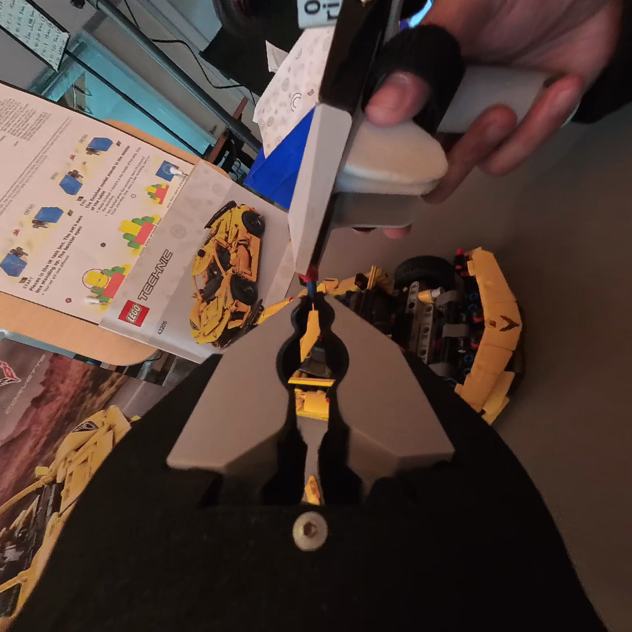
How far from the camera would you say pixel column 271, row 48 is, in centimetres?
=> 53.3 cm
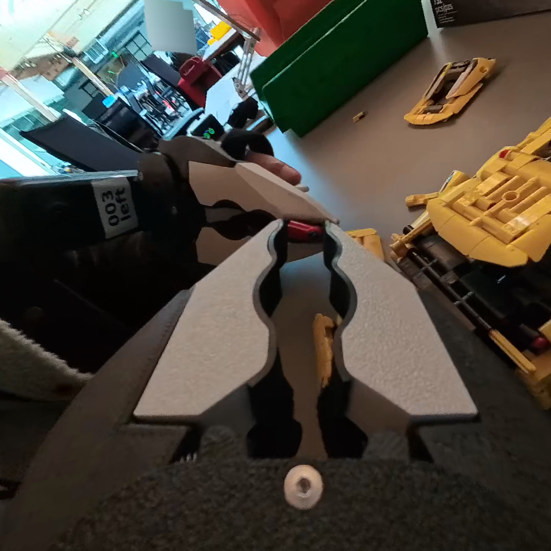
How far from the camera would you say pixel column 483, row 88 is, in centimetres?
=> 32.6 cm
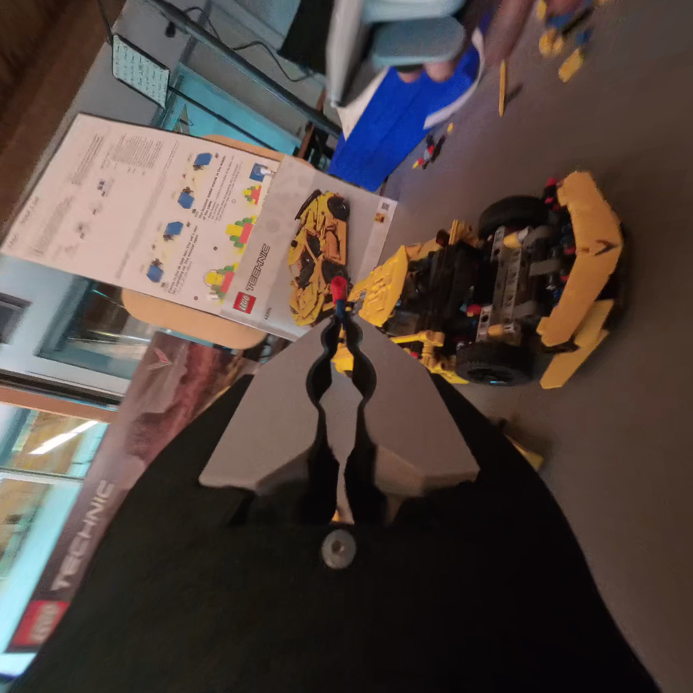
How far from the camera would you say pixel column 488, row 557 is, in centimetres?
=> 4.9 cm
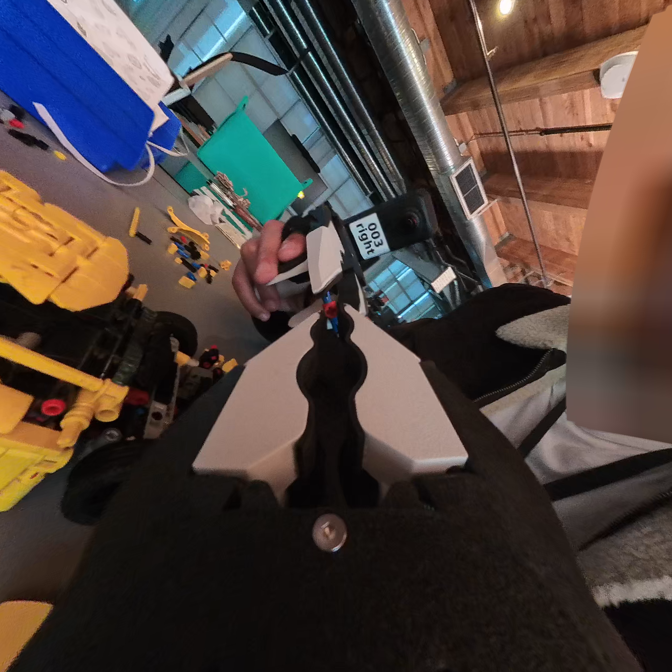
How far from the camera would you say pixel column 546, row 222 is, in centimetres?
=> 380.8 cm
